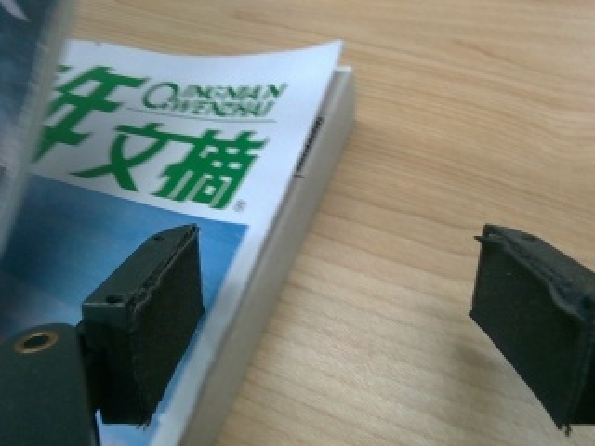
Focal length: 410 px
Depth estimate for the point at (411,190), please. about 14.2 cm
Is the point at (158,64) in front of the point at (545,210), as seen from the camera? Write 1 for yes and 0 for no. 0
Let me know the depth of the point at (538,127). about 14.9 cm
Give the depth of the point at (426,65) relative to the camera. about 17.5 cm
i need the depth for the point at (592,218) about 12.7 cm
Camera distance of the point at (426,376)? about 11.0 cm
